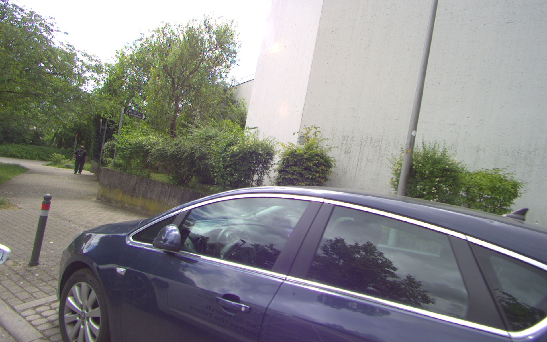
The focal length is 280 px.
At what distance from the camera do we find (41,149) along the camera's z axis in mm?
27930

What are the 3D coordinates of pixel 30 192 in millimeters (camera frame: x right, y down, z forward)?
(-7490, 400, 8605)

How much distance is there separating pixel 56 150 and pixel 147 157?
93.9 ft

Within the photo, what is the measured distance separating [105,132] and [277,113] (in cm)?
1535

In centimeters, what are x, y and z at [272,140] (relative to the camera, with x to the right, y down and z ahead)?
(-5, -105, 793)

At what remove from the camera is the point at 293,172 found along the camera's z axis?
233 inches

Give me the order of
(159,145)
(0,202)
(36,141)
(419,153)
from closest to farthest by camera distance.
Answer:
(419,153) → (0,202) → (159,145) → (36,141)

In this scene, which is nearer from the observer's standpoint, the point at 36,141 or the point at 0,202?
the point at 0,202

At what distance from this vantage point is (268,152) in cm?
641

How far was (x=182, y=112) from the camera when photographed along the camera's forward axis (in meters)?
13.5

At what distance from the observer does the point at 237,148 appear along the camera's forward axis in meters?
6.27

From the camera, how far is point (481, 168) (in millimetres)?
5505

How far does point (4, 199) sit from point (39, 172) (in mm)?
11806

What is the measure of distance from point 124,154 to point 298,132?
5421mm

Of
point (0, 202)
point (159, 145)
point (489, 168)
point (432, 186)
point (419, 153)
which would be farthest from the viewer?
point (159, 145)

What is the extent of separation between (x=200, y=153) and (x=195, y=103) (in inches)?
278

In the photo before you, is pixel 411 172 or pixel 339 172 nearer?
pixel 411 172

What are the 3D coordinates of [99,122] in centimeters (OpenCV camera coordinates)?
(-1150, -357, 1842)

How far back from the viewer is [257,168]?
6.24 m

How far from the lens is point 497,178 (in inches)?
179

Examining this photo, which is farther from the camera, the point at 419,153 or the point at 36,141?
the point at 36,141

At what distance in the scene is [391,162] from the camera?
618 cm

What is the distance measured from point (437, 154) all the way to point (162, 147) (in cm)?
661
